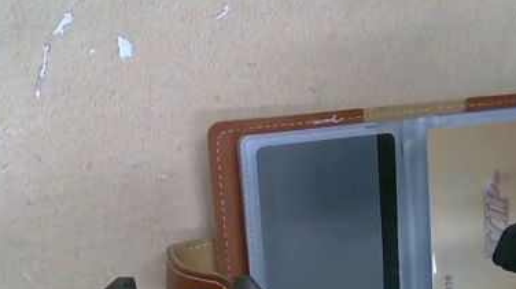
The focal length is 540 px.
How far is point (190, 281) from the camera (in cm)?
18.5
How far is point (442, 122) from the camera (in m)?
0.199
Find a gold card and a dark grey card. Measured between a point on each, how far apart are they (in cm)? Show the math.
Gold card: at (494, 173), depth ≈ 20.1 cm
Dark grey card: at (325, 191), depth ≈ 19.0 cm
Offset across the image ≈ 6.7 cm
Depth offset = 20.1 − 19.0 = 1.1 cm
Straight-line distance = √(offset across the image² + depth offset²) = √(6.7² + 1.1²) = 6.8 cm
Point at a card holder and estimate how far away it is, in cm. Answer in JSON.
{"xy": [365, 215], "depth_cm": 19.4}
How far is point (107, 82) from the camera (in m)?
0.186
